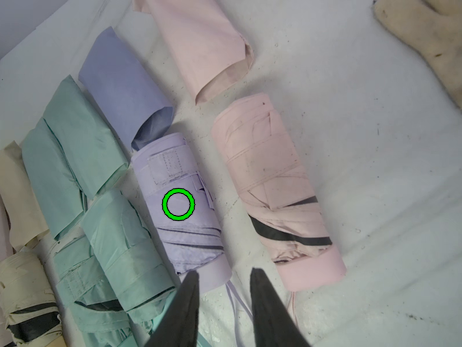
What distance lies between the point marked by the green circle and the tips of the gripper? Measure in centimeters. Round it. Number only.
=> 12
